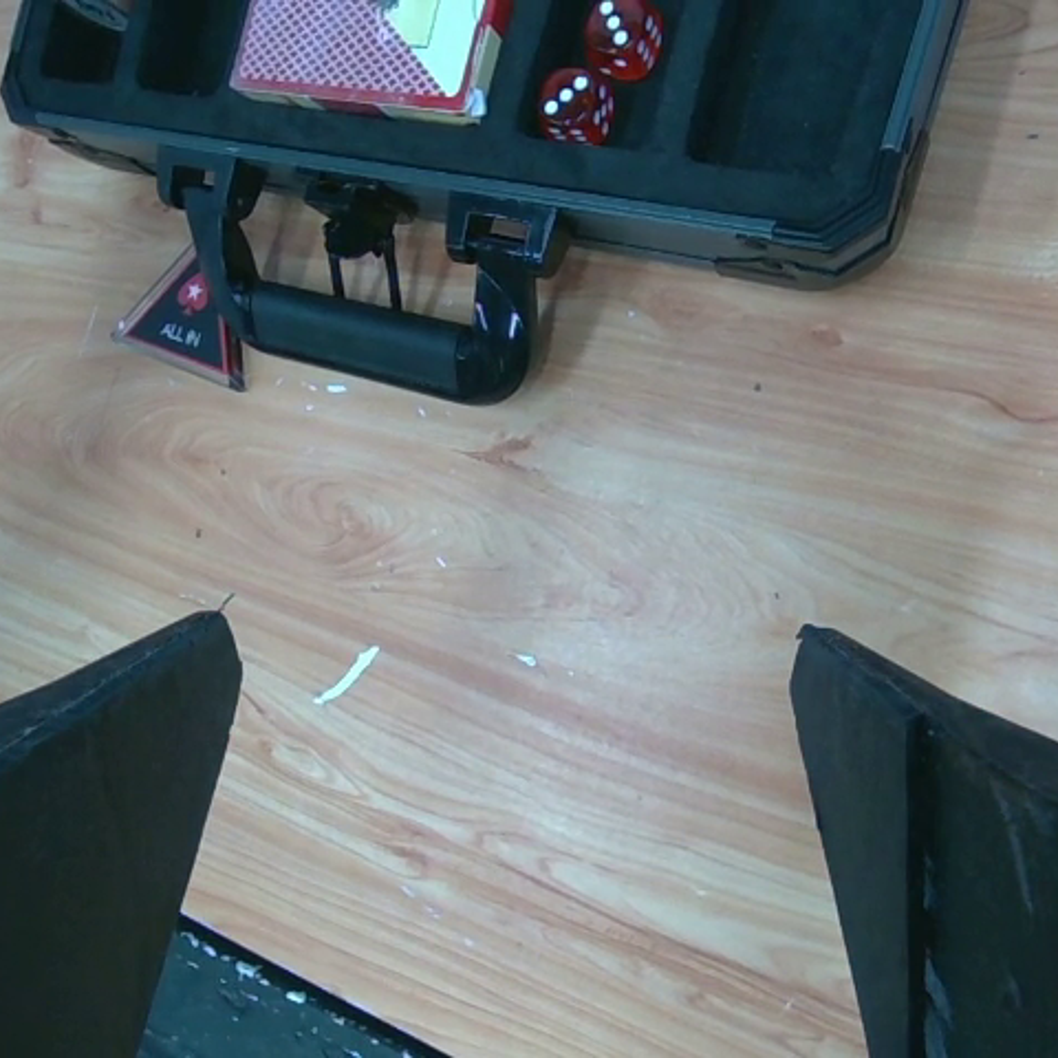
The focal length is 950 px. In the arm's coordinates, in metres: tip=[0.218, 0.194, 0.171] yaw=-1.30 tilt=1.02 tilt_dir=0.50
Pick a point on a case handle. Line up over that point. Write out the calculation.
Case handle: pixel (424, 353)
Spot straight below the gripper: (718, 628)
Gap right in the picture ≈ -0.090 m
Gap up in the picture ≈ 0.091 m
Picture right, in the arm's axes = (cos(yaw), sin(yaw)) = (cos(-1.30), sin(-1.30)) = (0.267, -0.964)
Picture up, in the arm's axes = (-sin(yaw), cos(yaw)) = (0.964, 0.267)
Move = gap right × picture right + gap up × picture up = -0.090 × (0.267, -0.964) + 0.091 × (0.964, 0.267) = (0.064, 0.111) m
New position = tip + move = (0.218, 0.194) + (0.064, 0.111) = (0.282, 0.305) m
Distance to move = √(0.064² + 0.111²) = 0.128 m
Lined up to begin with (within 0.02 m)? 0.128 ≥ 0.02, so no
